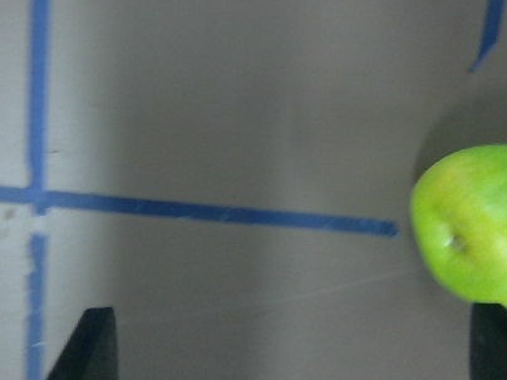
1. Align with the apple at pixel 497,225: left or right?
right
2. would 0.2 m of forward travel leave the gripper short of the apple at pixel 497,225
no
